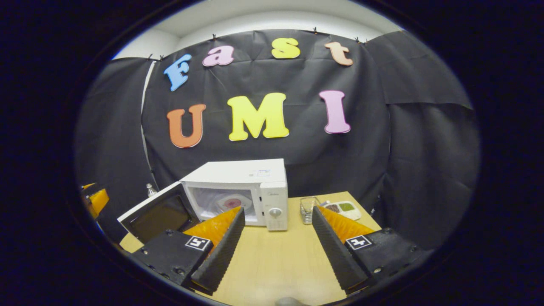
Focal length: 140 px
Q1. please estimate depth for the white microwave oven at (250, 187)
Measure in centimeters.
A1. 43.2 cm

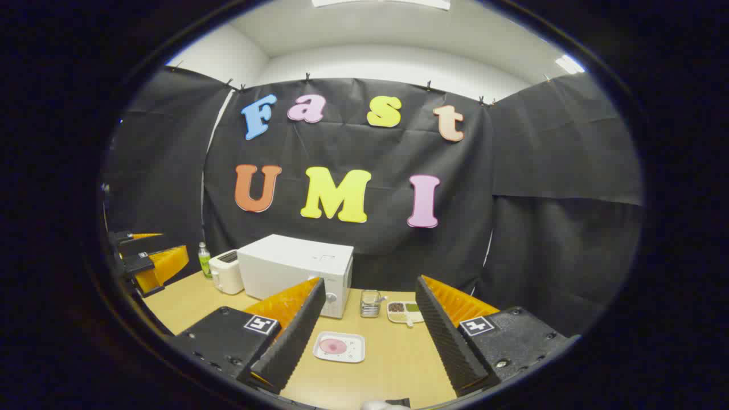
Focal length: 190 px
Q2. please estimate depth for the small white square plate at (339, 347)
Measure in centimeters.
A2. 41.4 cm

